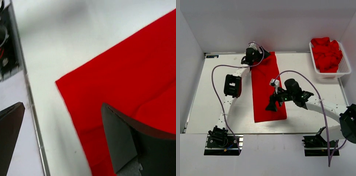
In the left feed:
(1) Sideways move to line up with the red cloth seen at <127, 84>, please.
Solution: 4.2 inches right
(2) How far should I advance the hand so its fingertips are level with the red cloth seen at <127, 84>?
Solution: 3.3 inches
